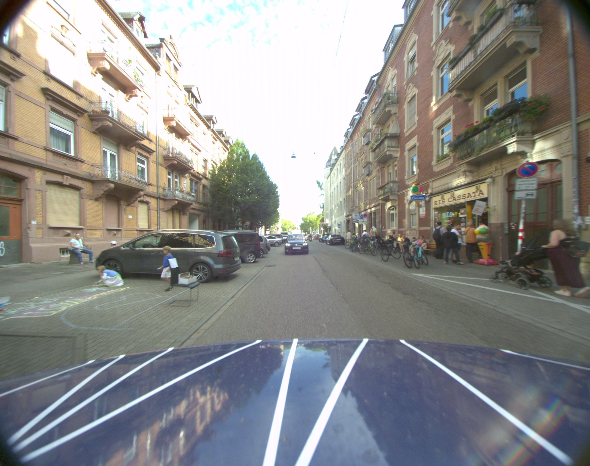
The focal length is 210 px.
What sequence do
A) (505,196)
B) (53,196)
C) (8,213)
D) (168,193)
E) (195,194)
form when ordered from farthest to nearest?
(195,194)
(168,193)
(53,196)
(8,213)
(505,196)

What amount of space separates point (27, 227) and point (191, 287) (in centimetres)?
1075

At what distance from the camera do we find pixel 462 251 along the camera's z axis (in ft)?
32.7

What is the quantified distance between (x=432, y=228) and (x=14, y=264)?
20.7 meters

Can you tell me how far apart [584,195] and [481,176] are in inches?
137

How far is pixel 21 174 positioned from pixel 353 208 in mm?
28899

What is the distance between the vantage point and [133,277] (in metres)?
6.61

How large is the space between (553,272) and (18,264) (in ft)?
60.3

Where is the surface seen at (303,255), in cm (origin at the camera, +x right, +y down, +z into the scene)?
(54, 156, 1595)

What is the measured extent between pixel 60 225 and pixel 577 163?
20.6m

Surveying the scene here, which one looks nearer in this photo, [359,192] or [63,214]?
[63,214]

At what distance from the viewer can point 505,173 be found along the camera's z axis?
7.93 meters

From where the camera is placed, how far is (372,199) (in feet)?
70.8

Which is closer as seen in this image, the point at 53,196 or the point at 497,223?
the point at 497,223

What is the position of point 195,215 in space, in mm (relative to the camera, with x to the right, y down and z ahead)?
(-11973, -2322, 24537)

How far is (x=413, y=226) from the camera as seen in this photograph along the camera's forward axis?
14.9 metres

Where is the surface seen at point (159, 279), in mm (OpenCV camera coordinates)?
(-4275, 1380, 6494)

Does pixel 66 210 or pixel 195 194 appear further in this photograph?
pixel 195 194

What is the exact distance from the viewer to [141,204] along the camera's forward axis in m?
16.2

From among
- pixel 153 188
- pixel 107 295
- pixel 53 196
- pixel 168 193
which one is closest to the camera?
pixel 107 295

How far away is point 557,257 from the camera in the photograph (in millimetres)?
4363

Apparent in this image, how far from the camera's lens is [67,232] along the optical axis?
423 inches

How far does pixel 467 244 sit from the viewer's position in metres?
9.07
